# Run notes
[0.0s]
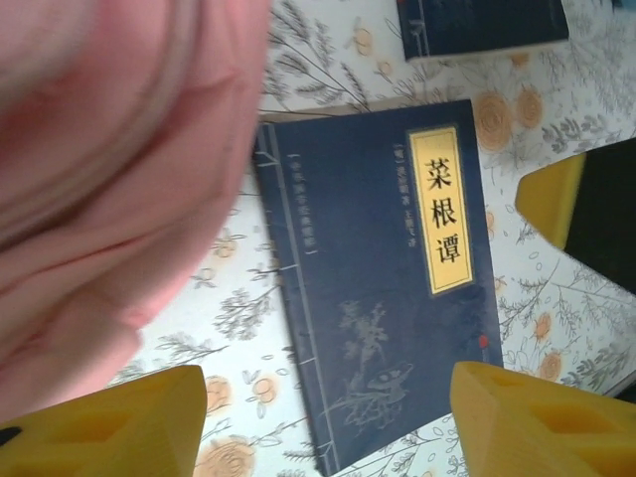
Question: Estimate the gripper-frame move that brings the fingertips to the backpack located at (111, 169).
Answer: 6.6 cm to the left, then 4.0 cm up, then 4.4 cm forward.

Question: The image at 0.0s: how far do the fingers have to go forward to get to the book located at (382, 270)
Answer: 11.3 cm.

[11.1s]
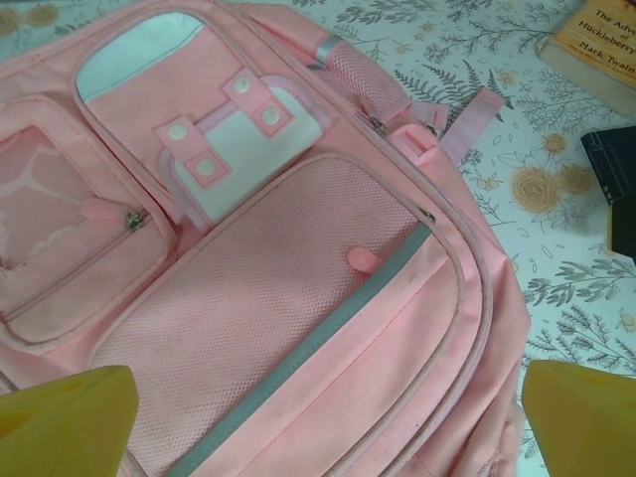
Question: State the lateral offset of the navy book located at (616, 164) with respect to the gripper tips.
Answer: 26.2 cm to the right.

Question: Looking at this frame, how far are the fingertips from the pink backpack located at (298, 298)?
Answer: 13.9 cm.

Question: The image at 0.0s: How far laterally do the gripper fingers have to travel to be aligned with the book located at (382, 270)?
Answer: 3.1 cm to the right.

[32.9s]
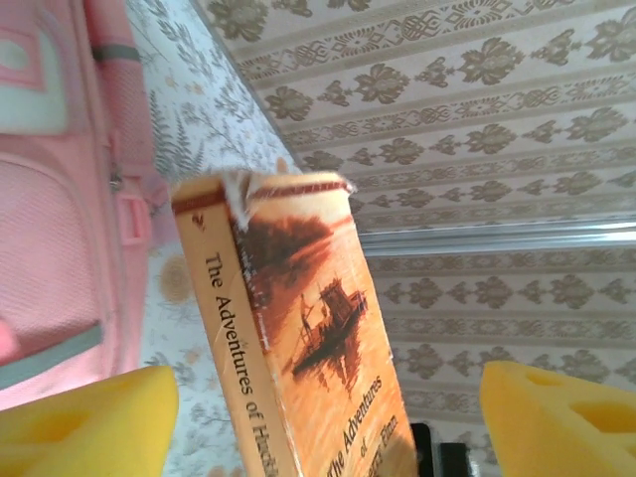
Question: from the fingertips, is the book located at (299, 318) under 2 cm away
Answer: Nope.

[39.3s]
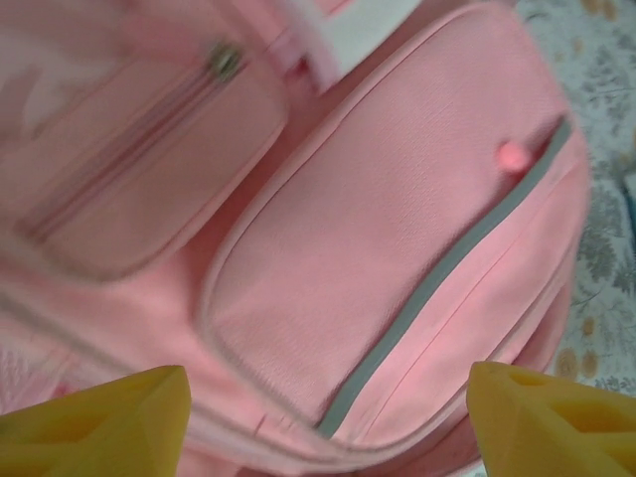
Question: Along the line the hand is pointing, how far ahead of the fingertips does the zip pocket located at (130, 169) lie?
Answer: 7.3 cm.

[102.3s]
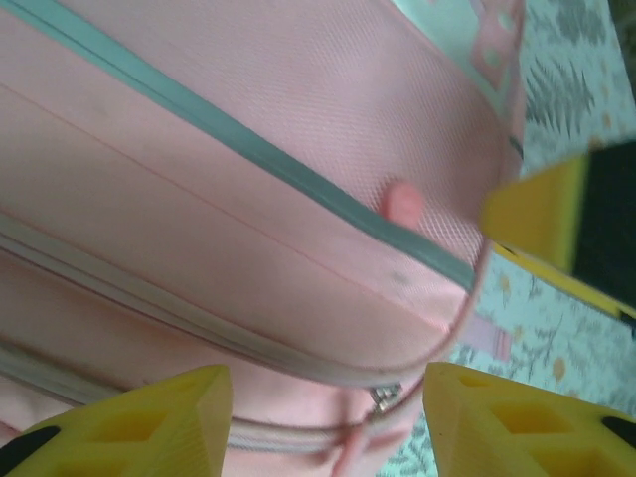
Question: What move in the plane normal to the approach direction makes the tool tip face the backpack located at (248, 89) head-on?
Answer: 2.7 cm to the left, then 6.0 cm up.

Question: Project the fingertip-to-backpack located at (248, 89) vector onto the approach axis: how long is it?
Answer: 7.1 cm.

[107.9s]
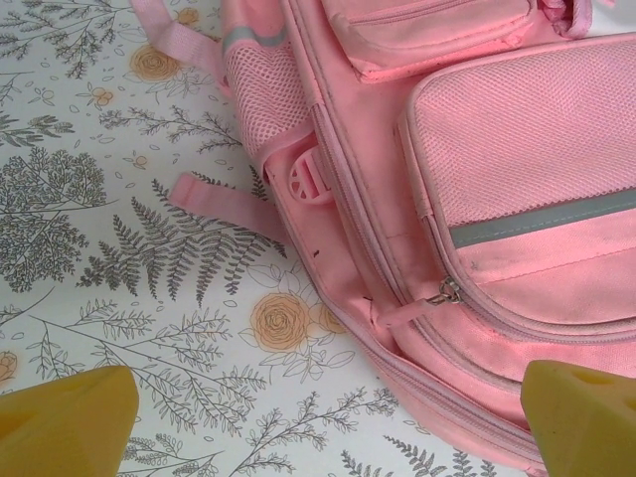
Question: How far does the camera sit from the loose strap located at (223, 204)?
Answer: 28.5 cm.

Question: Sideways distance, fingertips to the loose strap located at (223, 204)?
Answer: 7.4 cm to the left.

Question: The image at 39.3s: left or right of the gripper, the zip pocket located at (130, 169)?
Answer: Left.

